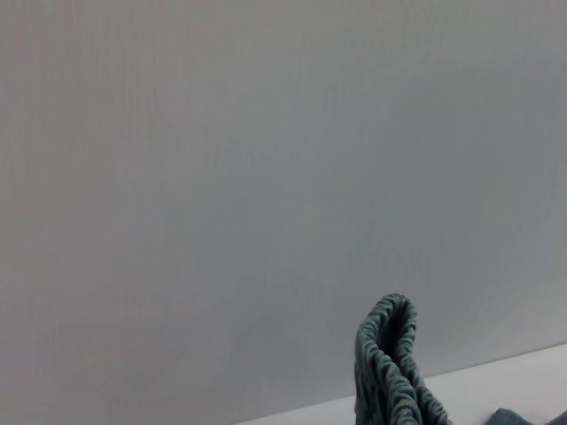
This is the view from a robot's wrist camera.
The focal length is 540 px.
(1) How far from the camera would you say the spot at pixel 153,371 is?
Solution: 433 millimeters
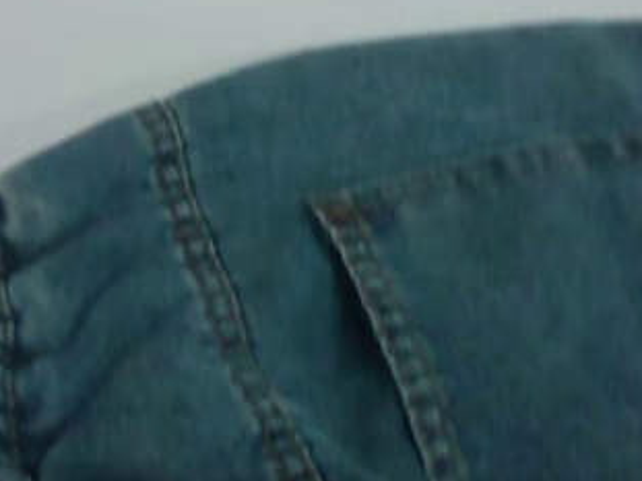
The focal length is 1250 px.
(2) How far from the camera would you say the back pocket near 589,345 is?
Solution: 332 millimeters
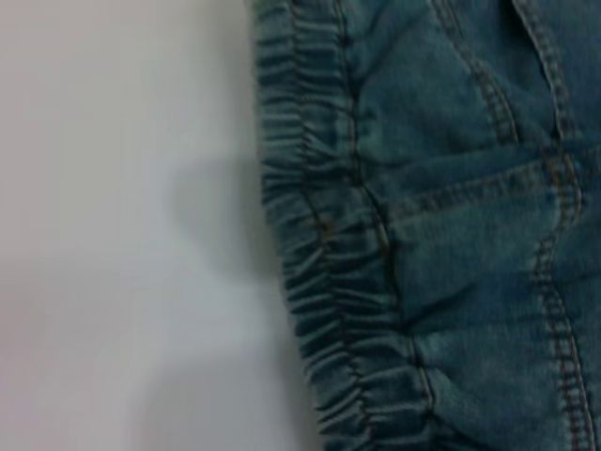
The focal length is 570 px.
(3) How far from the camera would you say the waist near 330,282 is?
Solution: 226 millimeters
